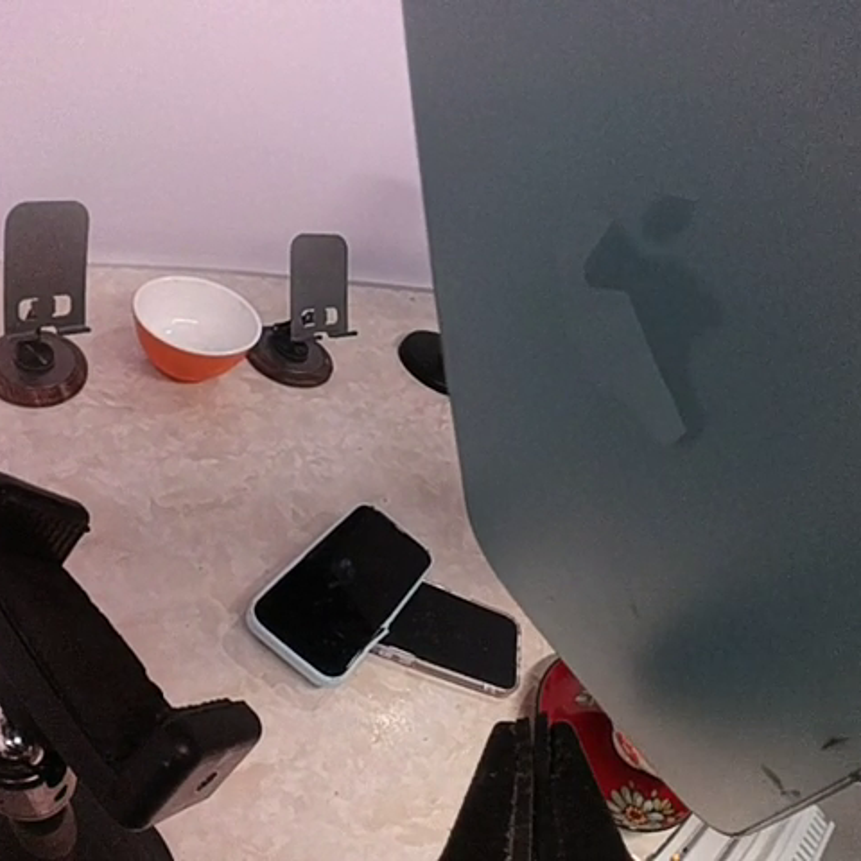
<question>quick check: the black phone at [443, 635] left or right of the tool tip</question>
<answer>left</answer>
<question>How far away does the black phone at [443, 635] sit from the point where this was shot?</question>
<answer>17 inches</answer>
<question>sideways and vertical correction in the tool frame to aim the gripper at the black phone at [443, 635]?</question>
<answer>left by 2 inches; down by 9 inches</answer>
